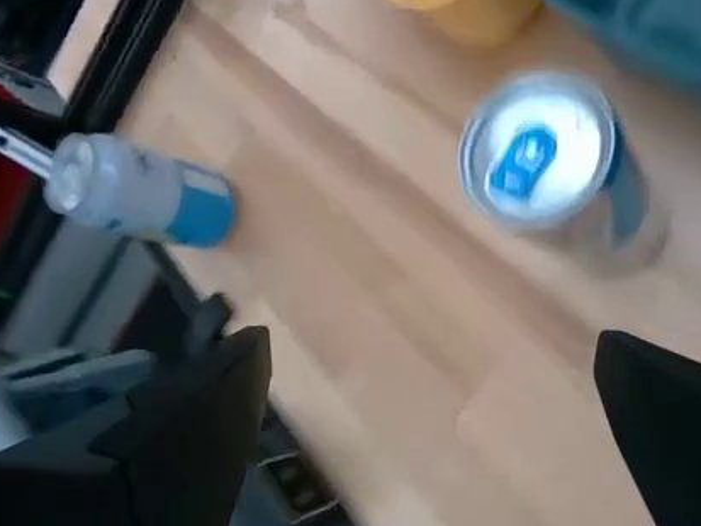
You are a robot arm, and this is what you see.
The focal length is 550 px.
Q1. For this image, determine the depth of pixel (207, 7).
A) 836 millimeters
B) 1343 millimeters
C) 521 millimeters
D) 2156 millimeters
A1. C

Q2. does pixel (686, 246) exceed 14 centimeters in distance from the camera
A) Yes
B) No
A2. A

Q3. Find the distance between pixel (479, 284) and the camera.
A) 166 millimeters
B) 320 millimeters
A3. B

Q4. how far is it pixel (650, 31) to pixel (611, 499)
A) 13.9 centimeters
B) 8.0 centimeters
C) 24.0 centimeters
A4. C

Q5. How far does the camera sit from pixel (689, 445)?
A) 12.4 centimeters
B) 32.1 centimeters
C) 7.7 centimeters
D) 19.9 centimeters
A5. C

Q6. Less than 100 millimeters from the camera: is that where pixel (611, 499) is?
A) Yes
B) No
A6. B

